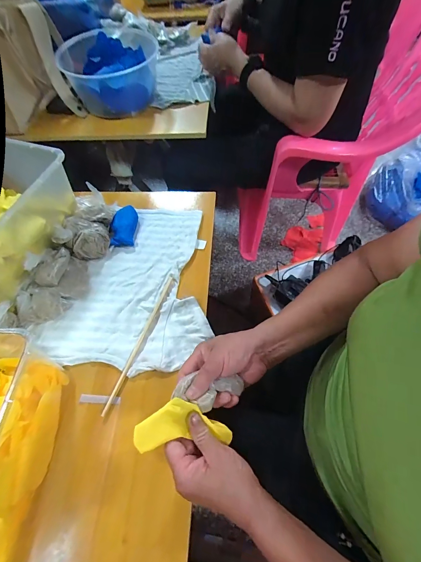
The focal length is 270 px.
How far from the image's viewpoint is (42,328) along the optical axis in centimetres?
44.0

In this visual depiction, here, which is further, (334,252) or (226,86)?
(334,252)

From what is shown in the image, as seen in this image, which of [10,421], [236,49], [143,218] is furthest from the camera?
[236,49]

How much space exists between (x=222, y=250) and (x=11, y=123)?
74.7cm

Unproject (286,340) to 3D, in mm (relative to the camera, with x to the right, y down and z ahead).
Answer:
(95, 75, 338)

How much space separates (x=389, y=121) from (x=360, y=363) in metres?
0.80

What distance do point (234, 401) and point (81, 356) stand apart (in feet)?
0.81

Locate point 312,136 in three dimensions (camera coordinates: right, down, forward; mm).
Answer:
(244, -345, 642)

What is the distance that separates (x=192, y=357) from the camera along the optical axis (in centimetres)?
34.9

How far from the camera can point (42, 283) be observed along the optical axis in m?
0.45

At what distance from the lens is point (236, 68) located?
64.3 centimetres

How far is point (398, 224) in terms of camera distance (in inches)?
42.22

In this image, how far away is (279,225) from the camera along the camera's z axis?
1.16 m

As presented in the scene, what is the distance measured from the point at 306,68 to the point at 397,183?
0.56 metres

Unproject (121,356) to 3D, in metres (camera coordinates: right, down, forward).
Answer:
(-0.137, 0.116, 0.413)

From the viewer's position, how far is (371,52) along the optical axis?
0.74 metres

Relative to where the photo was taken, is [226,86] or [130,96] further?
[226,86]

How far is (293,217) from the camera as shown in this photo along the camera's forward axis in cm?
116.1

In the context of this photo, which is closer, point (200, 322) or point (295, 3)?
point (200, 322)

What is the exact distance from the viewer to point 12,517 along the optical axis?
0.29 metres

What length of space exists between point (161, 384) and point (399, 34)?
3.716ft

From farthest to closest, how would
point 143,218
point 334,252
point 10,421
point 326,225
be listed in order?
1. point 326,225
2. point 334,252
3. point 143,218
4. point 10,421

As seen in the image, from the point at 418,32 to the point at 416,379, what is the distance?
3.378ft
